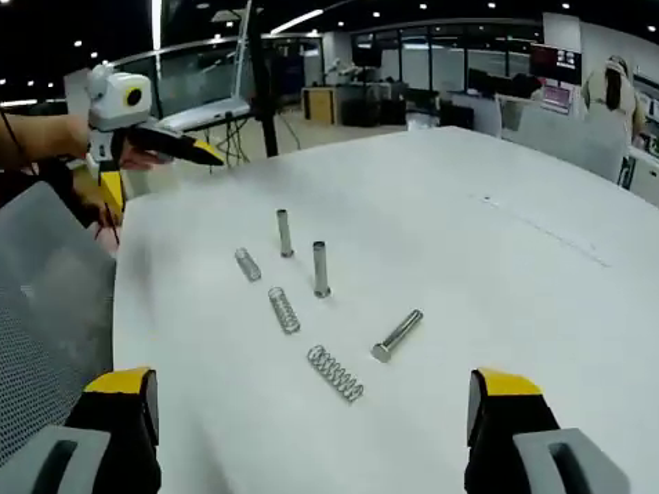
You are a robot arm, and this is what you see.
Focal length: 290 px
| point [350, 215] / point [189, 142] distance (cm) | 24.7 |
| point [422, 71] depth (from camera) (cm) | 493.5 |
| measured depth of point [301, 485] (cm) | 13.3 |
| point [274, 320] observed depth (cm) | 25.8 |
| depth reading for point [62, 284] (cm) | 21.8 |
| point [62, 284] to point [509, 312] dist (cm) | 46.8 |
